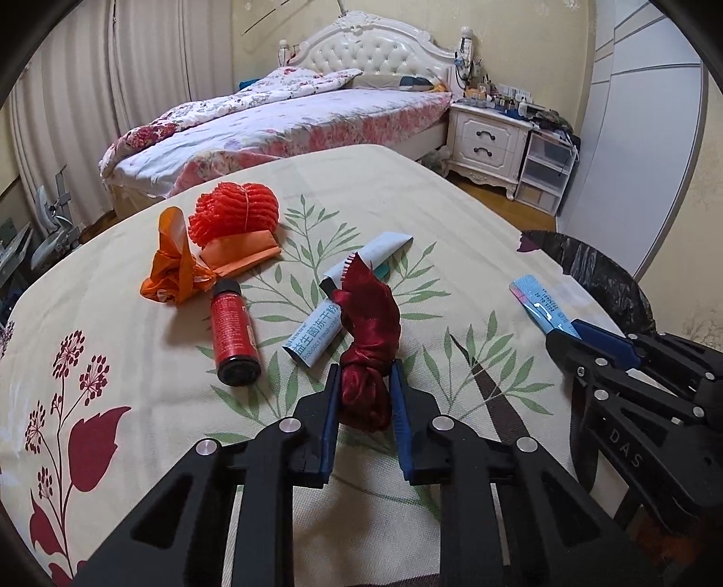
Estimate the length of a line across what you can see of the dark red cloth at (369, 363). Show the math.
Physical size: about 7.4 cm
Endpoints: (362, 260), (374, 431)
Apparent size = sqrt((374 - 362)^2 + (431 - 260)^2) = 171 px
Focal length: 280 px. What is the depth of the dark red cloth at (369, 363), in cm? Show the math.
Depth = focal length * physical size / apparent size = 280 * 7.4 / 171 = 12.1 cm
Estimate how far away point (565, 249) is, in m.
0.351
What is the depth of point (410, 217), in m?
0.239
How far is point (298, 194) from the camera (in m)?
0.277
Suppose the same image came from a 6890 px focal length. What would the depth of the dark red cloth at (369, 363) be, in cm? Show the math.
Depth = focal length * physical size / apparent size = 6890 * 7.4 / 171 = 298.2 cm
